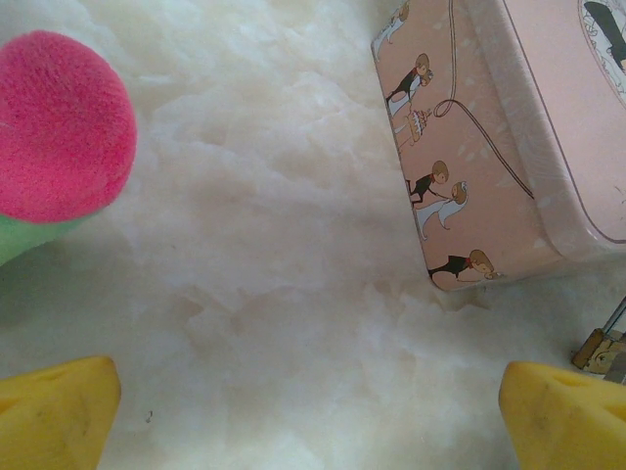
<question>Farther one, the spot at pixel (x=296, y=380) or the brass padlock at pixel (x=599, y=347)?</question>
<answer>The brass padlock at pixel (x=599, y=347) sits farther back.</answer>
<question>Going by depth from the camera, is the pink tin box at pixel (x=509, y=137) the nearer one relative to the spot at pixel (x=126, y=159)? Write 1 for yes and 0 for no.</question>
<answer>0</answer>
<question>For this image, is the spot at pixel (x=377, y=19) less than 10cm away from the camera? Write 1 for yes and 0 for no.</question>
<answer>0</answer>
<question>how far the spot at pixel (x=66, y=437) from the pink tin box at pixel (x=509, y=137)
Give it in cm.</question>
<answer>It comes to 18.0cm.</answer>
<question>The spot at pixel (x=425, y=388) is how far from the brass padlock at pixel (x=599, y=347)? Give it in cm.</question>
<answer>Somewhere around 11.9cm.</answer>
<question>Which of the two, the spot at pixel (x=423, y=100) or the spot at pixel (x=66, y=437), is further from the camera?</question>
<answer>The spot at pixel (x=423, y=100) sits farther back.</answer>
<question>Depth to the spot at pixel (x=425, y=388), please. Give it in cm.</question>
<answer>About 18.8cm.</answer>
